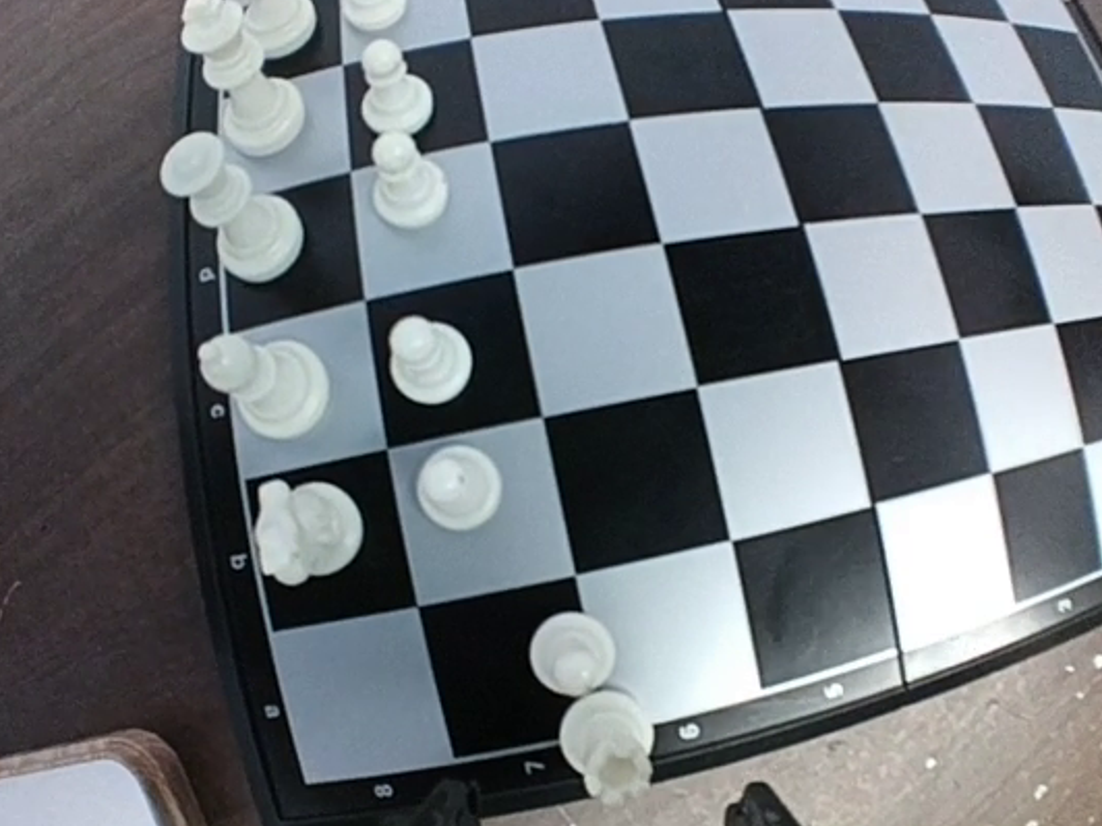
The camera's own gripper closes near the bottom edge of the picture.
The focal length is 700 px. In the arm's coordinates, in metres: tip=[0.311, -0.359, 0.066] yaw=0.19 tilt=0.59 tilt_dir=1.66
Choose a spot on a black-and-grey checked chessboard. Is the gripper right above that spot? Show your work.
Black-and-grey checked chessboard: pixel (806, 257)
Spot straight below the gripper: (598, 791)
Offset right in the image ≈ 0.046 m
Offset up in the image ≈ 0.103 m
Image right, in the arm's axes = (cos(yaw), sin(yaw)) = (cos(0.19), sin(0.19)) = (0.982, 0.189)
Image up, in the arm's axes = (-sin(yaw), cos(yaw)) = (-0.189, 0.982)
Move = offset right × image right + offset up × image up = 0.046 × (0.982, 0.189) + 0.103 × (-0.189, 0.982) = (0.026, 0.110) m
Goal = tip + move = (0.311, -0.359) + (0.026, 0.110) = (0.337, -0.249) m
Length of the move = √(0.026² + 0.110²) = 0.113 m
Lined up (within 0.02 m)? 0.113 ≥ 0.02, so no
